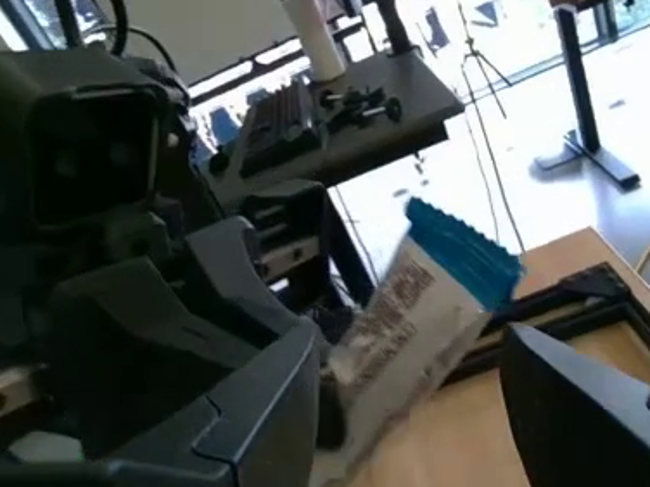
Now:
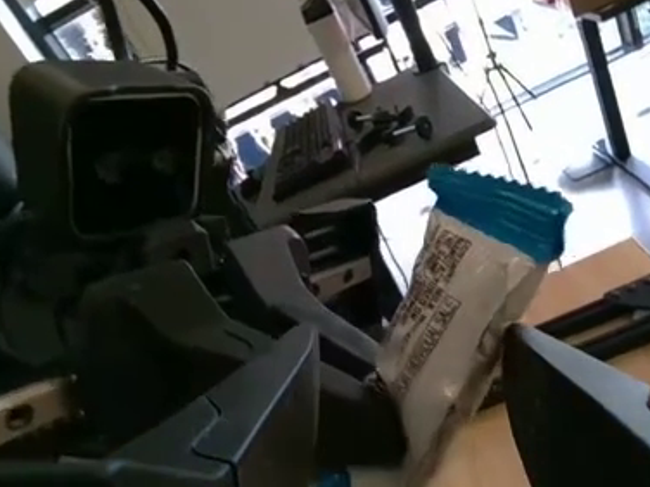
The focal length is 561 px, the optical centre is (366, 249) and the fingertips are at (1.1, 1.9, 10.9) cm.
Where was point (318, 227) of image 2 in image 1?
[271, 206]
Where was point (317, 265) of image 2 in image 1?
[267, 243]
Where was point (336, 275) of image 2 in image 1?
[285, 255]
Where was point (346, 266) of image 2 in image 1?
[295, 246]
